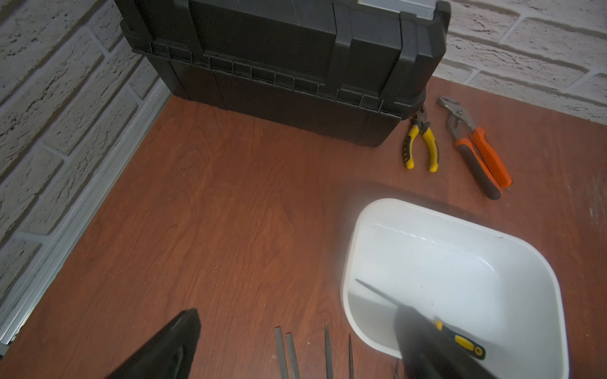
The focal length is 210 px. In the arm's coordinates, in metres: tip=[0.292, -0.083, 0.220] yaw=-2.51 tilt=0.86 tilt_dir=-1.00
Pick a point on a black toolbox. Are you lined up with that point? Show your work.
Black toolbox: at (325, 67)
Spot straight below the gripper: (288, 296)
Gap right in the image ≈ 0.040 m
Gap up in the image ≈ 0.247 m
Image right, in the arm's axes = (cos(yaw), sin(yaw)) = (cos(-2.51), sin(-2.51)) = (-0.807, -0.590)
Image up, in the arm's axes = (-sin(yaw), cos(yaw)) = (0.590, -0.807)
Move = gap right · image right + gap up · image up = 0.040 · (-0.807, -0.590) + 0.247 · (0.590, -0.807) = (0.113, -0.223) m
Goal = tip + move = (0.292, -0.083) + (0.113, -0.223) = (0.405, -0.306) m
Distance to move = √(0.113² + (-0.223)²) = 0.250 m
Lined up (within 0.02 m)? 0.250 ≥ 0.02, so no
